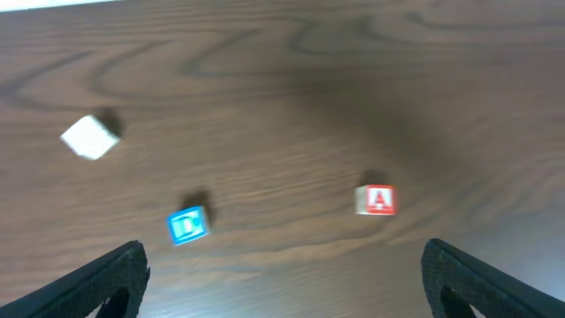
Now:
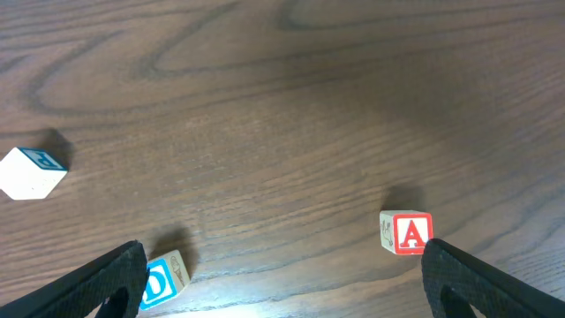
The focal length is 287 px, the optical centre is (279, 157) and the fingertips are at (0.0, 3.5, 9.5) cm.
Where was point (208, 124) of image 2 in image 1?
[231, 115]
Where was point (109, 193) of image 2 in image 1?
[150, 160]
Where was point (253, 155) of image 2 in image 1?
[265, 140]
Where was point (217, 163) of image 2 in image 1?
[237, 144]
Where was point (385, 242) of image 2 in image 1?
[361, 207]
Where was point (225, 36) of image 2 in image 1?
[248, 52]
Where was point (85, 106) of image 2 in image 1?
[137, 92]
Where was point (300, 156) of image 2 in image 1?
[300, 143]
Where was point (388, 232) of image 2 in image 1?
[363, 199]
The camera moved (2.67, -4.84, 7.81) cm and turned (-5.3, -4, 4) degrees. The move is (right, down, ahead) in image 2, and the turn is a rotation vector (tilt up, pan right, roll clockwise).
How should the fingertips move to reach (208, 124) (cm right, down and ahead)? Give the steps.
Same point in image 1: (231, 115)
Lens distortion: small
With the camera's turn undone = (231, 115) rotated by (5.3, 4, -4) degrees = (247, 91)
Disparity in x = 247 − 208 = 39 px
Pixels from centre = 247 − 279 = -32 px
Depth = (focal length × move right − pixels from centre × move ahead) / disparity = (287 × 2.67 − (-32) × 7.81) / 39 = (766.29 − (-249.92)) / 39 = 1016.21 / 39 = 26.1 cm
Right of the camera = (x − centre x) × depth / focal length = (208 − 279) × 26.1 / 287 = -6.5 cm
Down from the camera = (y − centre y) × depth / focal length = (124 − 157) × 26.1 / 287 = -3.0 cm
Offset = (right, down, depth) − fingertips = (-6.5, -3.0, 26.1) − (0.0, 3.5, 9.5) = (-6.5, -6.5, 16.6) cm
If I closed now, would that point be between the fingertips? no
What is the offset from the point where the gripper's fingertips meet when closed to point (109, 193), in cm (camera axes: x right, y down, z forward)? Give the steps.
Same point in image 1: (150, 160)
Lens distortion: small
With the camera's turn undone = (150, 160) rotated by (5.3, 4, -4) degrees = (173, 142)
Disparity in x = 173 − 109 = 64 px
Pixels from centre = 173 − 279 = -106 px
Depth = (focal length × move right − pixels from centre × move ahead) / disparity = (287 × 2.67 − (-106) × 7.81) / 64 = (766.29 − (-827.86)) / 64 = 1594.15 / 64 = 24.9 cm
Right of the camera = (x − centre x) × depth / focal length = (109 − 279) × 24.9 / 287 = -14.7 cm
Down from the camera = (y − centre y) × depth / focal length = (193 − 157) × 24.9 / 287 = 3.1 cm
Offset = (right, down, depth) − fingertips = (-14.7, 3.1, 24.9) − (0.0, 3.5, 9.5) = (-14.7, -0.4, 15.4) cm
If I closed now, would that point be between the fingertips? no
